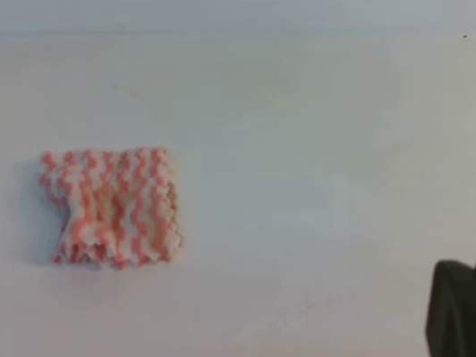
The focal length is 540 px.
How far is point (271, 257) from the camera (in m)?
0.366
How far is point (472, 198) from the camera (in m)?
0.424
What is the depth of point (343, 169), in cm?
44.1
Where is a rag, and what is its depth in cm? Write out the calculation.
Position in the image: (110, 206)
Endpoints: (66, 212), (177, 200)
Span in the image = sqrt((177 - 66)**2 + (212 - 200)**2) = 112 px
True span ~ 7.5 cm
Distance from the camera = focal length * true span / span in the image = 540 * 7.5 / 112 = 36.2 cm
